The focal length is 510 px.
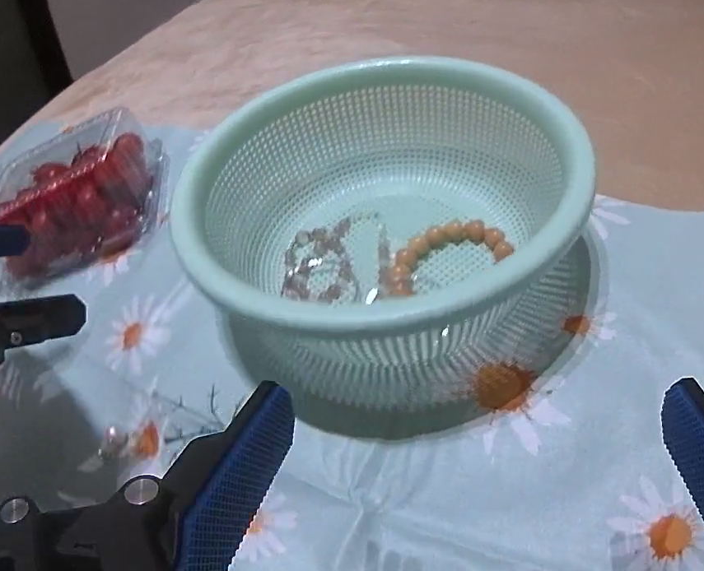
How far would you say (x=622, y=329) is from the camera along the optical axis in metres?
0.224

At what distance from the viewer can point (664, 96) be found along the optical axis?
0.357 metres

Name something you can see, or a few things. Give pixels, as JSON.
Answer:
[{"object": "orange bead bracelet", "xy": [451, 246]}, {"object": "mint-green mesh basket", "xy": [381, 204]}]

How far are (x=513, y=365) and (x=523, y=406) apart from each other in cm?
2.2

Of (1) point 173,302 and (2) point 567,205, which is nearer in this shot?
(2) point 567,205

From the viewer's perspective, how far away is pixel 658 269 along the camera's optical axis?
238 millimetres

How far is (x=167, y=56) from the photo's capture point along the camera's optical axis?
0.706 meters

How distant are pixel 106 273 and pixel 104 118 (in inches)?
5.40

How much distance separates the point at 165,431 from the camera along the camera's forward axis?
0.246 meters

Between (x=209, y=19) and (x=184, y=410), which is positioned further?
(x=209, y=19)

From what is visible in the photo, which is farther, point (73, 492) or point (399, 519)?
point (73, 492)

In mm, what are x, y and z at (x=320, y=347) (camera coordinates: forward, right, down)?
(228, -15, 28)

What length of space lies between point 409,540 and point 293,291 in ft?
0.501

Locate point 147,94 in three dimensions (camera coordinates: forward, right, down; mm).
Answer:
(599, -282, -239)

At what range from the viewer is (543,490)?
0.610 ft

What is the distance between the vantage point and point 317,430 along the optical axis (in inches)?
9.08

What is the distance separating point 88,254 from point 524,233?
32.1 cm

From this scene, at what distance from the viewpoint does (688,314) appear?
215 mm
